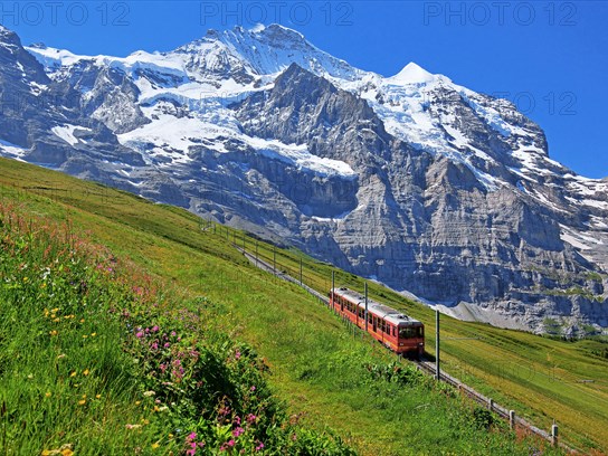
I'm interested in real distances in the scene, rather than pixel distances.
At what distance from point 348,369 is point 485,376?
43.1m

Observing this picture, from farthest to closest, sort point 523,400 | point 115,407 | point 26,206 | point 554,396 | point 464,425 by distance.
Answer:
point 554,396
point 523,400
point 26,206
point 464,425
point 115,407

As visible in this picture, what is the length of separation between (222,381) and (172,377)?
1.90 m

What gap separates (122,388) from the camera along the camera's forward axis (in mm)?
7110

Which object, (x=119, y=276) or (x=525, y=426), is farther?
(x=525, y=426)

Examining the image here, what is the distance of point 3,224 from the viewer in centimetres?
1552

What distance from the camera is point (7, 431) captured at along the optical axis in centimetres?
449

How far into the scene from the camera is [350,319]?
6293cm

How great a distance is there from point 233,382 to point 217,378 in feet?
3.11

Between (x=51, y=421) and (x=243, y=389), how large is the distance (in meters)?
7.36

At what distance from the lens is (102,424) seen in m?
5.37

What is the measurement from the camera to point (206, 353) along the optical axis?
10.6 meters

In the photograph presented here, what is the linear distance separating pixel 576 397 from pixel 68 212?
7044cm

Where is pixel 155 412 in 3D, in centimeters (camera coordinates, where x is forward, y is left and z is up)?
(705, 219, -274)

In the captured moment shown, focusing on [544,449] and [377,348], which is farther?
[377,348]

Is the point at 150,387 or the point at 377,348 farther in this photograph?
the point at 377,348

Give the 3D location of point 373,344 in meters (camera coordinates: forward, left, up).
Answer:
(40.65, -6.00, -10.05)

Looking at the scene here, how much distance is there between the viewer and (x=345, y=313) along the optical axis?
215ft

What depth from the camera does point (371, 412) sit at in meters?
18.8

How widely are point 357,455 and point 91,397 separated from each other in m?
7.98

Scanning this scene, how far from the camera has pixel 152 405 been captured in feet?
22.8

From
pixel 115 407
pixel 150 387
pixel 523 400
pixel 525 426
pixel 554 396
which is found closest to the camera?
pixel 115 407

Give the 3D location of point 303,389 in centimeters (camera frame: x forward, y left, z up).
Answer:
(2026, 2, -691)
